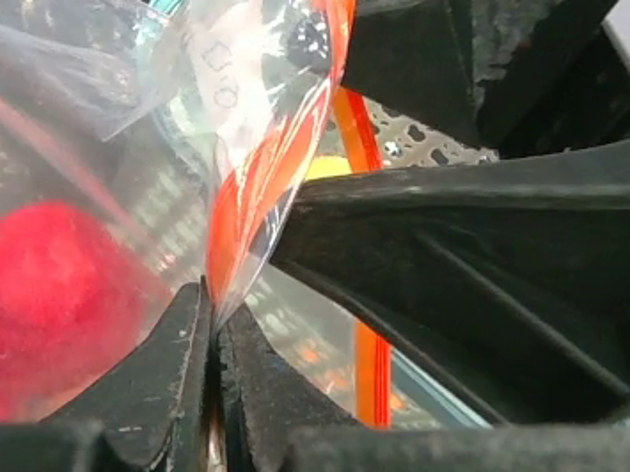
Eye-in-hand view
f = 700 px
Measured from the camera, point (297, 247) sits behind point (256, 417) by 60mm.
Measured from the camera, the closer of point (508, 38) and point (433, 281) is point (433, 281).
Of the two, point (597, 215) and point (421, 89), the farther is point (421, 89).
From point (297, 247) to point (508, 38) it is 108mm.
